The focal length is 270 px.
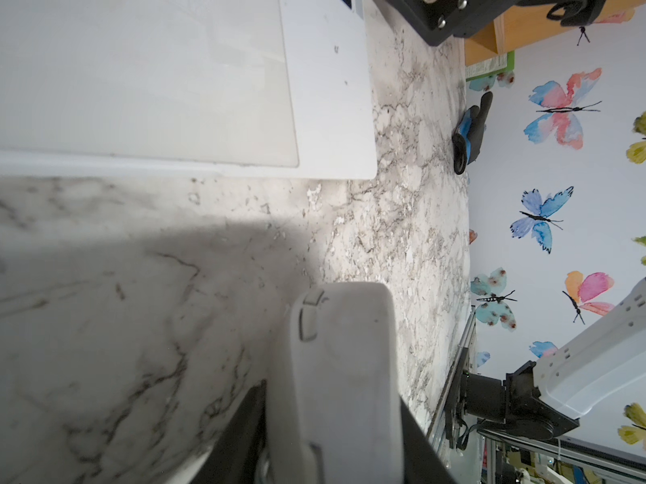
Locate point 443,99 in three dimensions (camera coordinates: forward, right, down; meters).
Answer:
(0.422, 0.184, -0.204)

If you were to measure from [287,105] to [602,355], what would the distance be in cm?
40.7

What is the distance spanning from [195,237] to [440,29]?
8.77 inches

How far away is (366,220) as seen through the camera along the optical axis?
7.81 inches

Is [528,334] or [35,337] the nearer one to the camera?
[35,337]

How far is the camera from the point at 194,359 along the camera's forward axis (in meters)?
0.089

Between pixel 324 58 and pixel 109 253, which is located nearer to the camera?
pixel 109 253

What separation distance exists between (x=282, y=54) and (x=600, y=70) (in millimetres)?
775

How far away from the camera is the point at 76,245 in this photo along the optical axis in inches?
2.54

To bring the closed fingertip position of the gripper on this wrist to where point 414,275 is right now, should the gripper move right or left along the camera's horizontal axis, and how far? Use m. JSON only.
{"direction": "right", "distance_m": 0.101}

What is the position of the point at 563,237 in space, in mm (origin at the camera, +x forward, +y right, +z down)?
(619, 542, -10)

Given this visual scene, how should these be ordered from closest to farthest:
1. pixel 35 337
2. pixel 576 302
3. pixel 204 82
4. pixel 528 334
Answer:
pixel 35 337
pixel 204 82
pixel 576 302
pixel 528 334

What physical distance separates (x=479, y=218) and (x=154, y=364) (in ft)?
2.567

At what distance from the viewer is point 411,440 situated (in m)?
0.066

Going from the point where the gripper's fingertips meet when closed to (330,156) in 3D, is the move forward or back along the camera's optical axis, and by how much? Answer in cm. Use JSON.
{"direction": "forward", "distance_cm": 4.7}

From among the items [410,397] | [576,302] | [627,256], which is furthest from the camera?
[576,302]

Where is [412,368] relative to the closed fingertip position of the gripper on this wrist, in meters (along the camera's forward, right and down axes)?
(0.193, 0.096, 0.074)

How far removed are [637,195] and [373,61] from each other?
68.0 cm

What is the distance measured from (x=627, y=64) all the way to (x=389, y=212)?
684 millimetres

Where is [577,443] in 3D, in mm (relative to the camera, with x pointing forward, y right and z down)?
(620, 583, 432)

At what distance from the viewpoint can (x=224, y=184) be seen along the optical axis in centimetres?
9.8

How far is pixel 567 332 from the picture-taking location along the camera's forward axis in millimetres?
631

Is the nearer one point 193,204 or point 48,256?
point 48,256

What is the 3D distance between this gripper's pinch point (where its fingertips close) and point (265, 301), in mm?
42

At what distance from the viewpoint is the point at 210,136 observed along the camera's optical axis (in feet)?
0.284

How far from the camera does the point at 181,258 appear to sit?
8.6 cm

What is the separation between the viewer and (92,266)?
67 mm
